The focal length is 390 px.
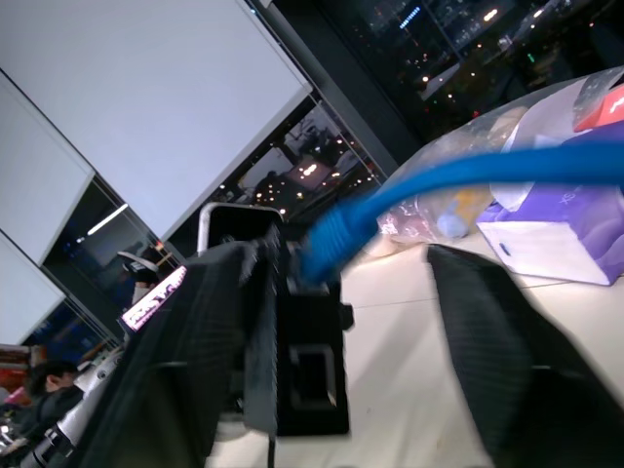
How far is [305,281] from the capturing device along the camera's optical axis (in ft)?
0.36

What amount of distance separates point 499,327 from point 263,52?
1114mm

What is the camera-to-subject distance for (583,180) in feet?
0.21

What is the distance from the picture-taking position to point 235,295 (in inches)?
3.58

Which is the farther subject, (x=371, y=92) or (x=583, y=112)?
(x=371, y=92)

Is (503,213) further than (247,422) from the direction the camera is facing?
Yes

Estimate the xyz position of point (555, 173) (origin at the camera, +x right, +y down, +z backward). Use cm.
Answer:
(4.2, -1.0, -6.5)

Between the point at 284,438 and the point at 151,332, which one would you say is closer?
the point at 151,332

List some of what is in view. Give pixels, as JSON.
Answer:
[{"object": "cable", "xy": [467, 170]}]

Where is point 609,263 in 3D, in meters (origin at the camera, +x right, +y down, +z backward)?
(0.203, 0.020, -0.257)

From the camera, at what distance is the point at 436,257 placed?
0.10 meters

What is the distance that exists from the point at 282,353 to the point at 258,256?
0.03m

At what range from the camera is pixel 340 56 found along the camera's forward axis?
3.359 ft

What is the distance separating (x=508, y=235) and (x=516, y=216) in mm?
21

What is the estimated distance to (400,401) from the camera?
0.30 m

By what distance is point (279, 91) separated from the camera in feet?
3.56

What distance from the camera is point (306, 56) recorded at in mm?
949

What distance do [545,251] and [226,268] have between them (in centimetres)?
28.2
